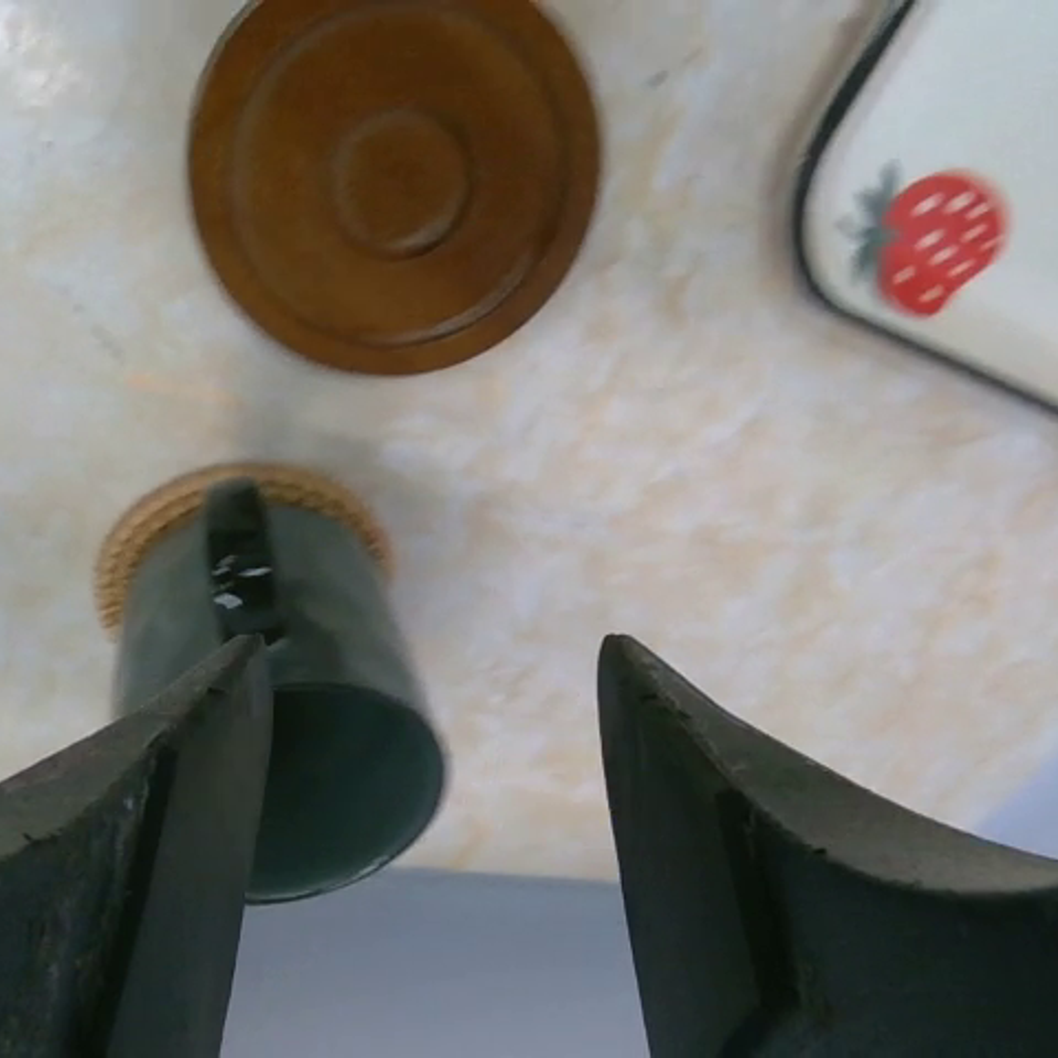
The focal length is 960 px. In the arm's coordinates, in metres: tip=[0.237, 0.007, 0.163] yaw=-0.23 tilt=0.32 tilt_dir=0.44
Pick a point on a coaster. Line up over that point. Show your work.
Coaster: at (397, 133)
Spot straight below the gripper: (306, 289)
Gap right in the image ~ 0.027 m
Gap up in the image ~ 0.038 m
Image right, in the arm's axes = (cos(yaw), sin(yaw)) = (cos(-0.23), sin(-0.23)) = (0.974, -0.228)
Image up, in the arm's axes = (-sin(yaw), cos(yaw)) = (0.228, 0.974)
Move = gap right * image right + gap up * image up = 0.027 * (0.974, -0.228) + 0.038 * (0.228, 0.974) = (0.035, 0.031) m
New position = tip + move = (0.237, 0.007) + (0.035, 0.031) = (0.272, 0.038) m
Length of the move = sqrt(0.035**2 + 0.031**2) = 0.047 m
Lined up before moving (within 0.02 m)? 0.047 >= 0.02, so no
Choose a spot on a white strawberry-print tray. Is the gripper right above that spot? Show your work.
White strawberry-print tray: at (1045, 131)
Spot straight below the gripper: (306, 289)
Gap right in the image ~ 0.233 m
Gap up in the image ~ 0.026 m
Image right, in the arm's axes = (cos(yaw), sin(yaw)) = (cos(-0.23), sin(-0.23)) = (0.974, -0.228)
Image up, in the arm's axes = (-sin(yaw), cos(yaw)) = (0.228, 0.974)
Move = gap right * image right + gap up * image up = 0.233 * (0.974, -0.228) + 0.026 * (0.228, 0.974) = (0.233, -0.028) m
New position = tip + move = (0.237, 0.007) + (0.233, -0.028) = (0.470, -0.021) m
Length of the move = sqrt(0.233**2 + (-0.028)**2) = 0.235 m
Lined up (within 0.02 m)? 0.235 >= 0.02, so no
